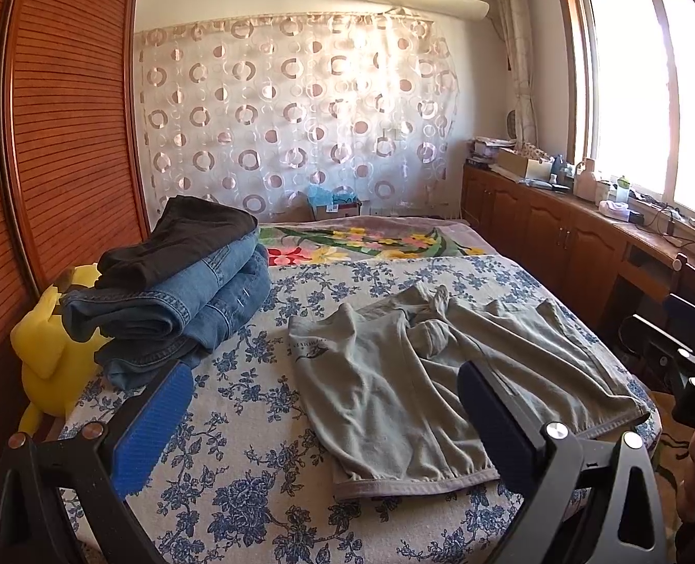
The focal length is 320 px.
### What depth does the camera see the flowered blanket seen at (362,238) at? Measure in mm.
1418 millimetres.

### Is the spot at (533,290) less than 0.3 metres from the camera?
Nope.

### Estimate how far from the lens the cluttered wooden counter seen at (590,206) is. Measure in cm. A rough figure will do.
127 centimetres.

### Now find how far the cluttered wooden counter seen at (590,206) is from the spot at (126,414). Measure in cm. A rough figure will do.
185 centimetres.

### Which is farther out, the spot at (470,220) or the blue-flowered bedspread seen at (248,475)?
The spot at (470,220).

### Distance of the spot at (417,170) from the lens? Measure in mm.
2188 millimetres.

